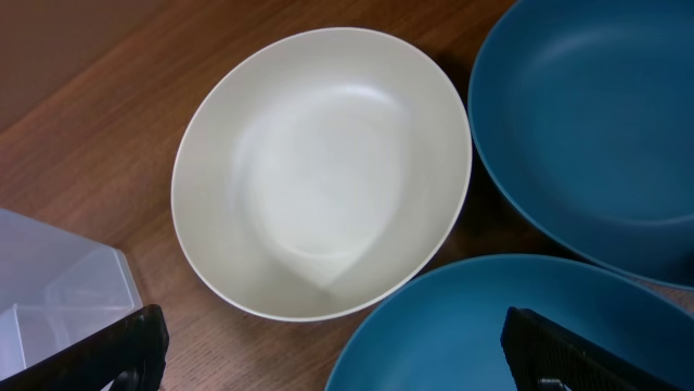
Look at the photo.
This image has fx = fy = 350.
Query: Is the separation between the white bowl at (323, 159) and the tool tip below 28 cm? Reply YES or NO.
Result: YES
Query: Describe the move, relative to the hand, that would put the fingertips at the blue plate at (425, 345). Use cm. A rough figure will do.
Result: 5 cm right, then 10 cm down, then 8 cm forward
